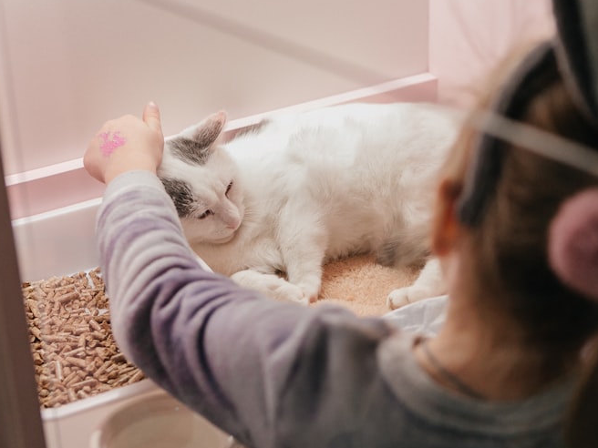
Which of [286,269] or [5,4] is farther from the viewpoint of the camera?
[286,269]

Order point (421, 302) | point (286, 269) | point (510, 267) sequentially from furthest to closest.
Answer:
point (286, 269)
point (421, 302)
point (510, 267)

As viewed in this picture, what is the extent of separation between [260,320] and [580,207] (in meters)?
0.25

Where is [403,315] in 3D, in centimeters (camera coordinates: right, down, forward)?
(8, 7, 74)

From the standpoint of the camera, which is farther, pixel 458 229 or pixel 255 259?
pixel 255 259

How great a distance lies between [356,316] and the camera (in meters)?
0.71

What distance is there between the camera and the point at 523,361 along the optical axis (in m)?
0.65

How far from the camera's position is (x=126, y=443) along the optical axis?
2.85 feet

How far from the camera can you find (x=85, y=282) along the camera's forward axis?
87 centimetres

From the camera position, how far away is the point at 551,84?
1.88ft

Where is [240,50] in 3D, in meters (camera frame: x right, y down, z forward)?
(-0.05, -0.16, 0.87)

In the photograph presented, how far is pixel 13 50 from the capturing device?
27.7 inches

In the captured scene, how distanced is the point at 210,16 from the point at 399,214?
24cm

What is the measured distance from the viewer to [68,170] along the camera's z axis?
90 cm

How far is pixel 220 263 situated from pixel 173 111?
0.57 feet

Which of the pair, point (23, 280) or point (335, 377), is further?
point (23, 280)

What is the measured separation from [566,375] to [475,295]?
3.5 inches

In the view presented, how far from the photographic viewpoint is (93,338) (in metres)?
0.86

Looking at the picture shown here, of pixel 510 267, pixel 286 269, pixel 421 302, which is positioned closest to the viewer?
pixel 510 267

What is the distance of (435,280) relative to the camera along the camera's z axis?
71cm

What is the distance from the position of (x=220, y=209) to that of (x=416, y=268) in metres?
0.24

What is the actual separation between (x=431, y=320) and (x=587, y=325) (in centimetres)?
12

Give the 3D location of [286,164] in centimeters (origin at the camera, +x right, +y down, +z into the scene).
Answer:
(-1, -6, 102)
